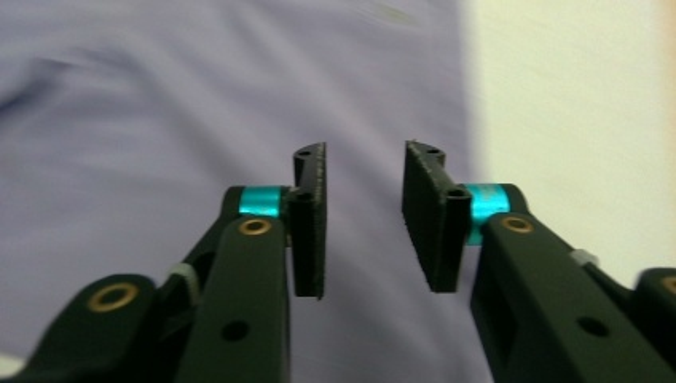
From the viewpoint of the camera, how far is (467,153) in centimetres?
15.3

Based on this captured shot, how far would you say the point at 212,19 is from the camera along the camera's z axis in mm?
223

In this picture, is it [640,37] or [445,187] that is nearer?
[445,187]

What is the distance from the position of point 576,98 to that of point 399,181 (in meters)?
0.098

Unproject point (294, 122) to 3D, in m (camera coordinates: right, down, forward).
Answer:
(-0.021, -0.034, 0.171)

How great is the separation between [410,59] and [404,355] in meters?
0.147

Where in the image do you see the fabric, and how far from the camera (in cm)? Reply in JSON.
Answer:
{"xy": [160, 102], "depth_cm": 18.4}

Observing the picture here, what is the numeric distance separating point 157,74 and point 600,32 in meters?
0.248

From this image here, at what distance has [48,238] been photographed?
5.73 inches

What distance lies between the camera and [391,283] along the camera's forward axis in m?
0.125

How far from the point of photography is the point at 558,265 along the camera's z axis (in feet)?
0.205

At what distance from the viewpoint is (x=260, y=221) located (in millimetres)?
77

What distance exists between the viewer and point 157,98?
0.611ft

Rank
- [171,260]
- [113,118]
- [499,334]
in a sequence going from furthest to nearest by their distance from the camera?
1. [113,118]
2. [171,260]
3. [499,334]

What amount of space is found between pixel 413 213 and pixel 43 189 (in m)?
0.169

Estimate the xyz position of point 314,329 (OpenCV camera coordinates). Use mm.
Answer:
(-8, 48, 119)

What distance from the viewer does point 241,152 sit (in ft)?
0.535

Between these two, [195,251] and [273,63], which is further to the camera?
[273,63]
